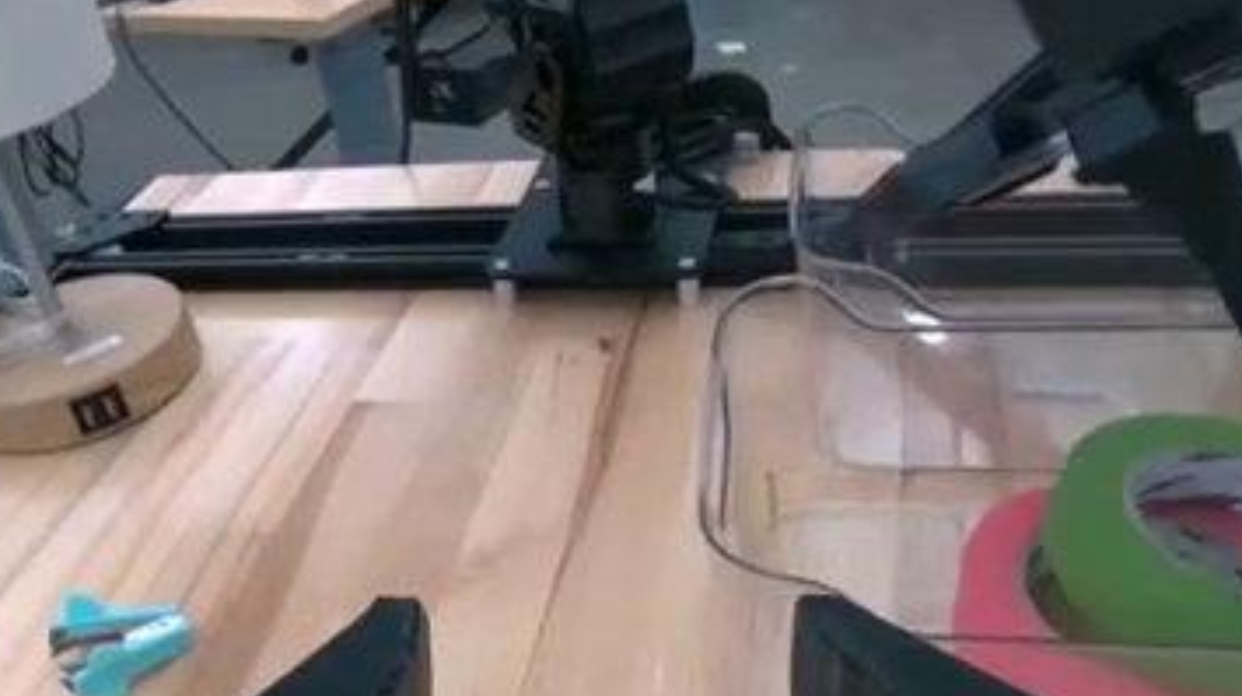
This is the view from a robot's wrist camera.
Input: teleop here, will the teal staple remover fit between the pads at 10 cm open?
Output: Yep.
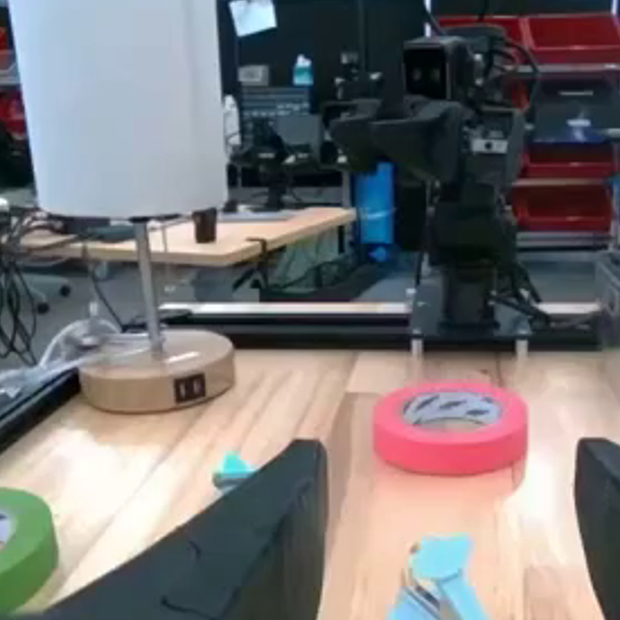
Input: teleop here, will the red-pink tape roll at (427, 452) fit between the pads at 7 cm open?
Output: Nope.
